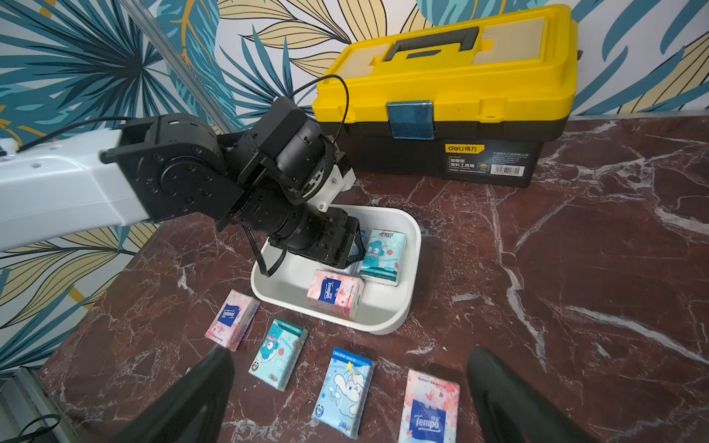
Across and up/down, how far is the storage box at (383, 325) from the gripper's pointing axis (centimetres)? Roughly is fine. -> 4 centimetres to the right / 14 centimetres down.
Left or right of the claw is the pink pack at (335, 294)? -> Left.
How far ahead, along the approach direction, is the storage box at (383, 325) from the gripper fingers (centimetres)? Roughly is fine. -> 14 centimetres.
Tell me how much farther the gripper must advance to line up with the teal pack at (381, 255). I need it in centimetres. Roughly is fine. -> 24 centimetres.
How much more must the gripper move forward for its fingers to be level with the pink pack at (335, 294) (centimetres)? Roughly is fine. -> 21 centimetres.
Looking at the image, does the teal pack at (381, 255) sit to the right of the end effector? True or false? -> True.
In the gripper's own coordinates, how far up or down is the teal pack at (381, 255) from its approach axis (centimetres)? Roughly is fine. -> 12 centimetres down.
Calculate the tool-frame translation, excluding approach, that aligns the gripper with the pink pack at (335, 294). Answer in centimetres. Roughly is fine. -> 2 centimetres to the left / 16 centimetres down.
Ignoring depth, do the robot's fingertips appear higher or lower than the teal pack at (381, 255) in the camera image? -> Lower.
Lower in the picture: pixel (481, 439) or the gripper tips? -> Pixel (481, 439).
